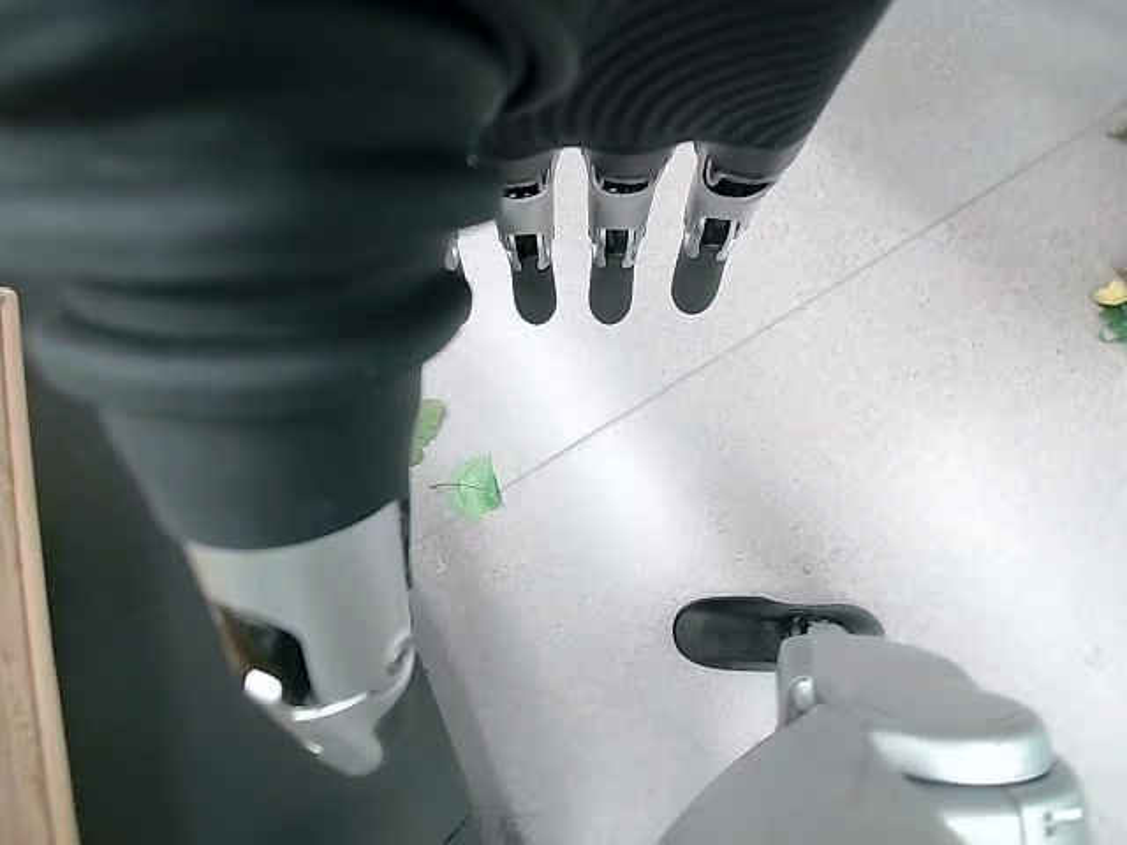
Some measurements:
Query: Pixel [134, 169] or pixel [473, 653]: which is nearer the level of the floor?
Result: Pixel [473, 653] is lower.
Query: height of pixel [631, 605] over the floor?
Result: It's 0.000 metres up.
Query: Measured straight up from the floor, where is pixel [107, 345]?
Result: Its height is 0.586 metres.
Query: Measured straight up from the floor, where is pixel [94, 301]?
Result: It's 0.589 metres up.
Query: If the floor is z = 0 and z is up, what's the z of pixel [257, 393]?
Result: It's 0.579 metres up.
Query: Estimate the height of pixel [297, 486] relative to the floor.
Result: It's 0.570 metres up.
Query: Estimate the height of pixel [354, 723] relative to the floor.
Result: It's 0.541 metres up.
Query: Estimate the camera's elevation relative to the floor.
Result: The camera is at 0.623 metres.
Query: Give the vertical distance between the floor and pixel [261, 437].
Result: Its height is 0.576 metres.
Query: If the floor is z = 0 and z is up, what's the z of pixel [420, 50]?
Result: It's 0.587 metres up.
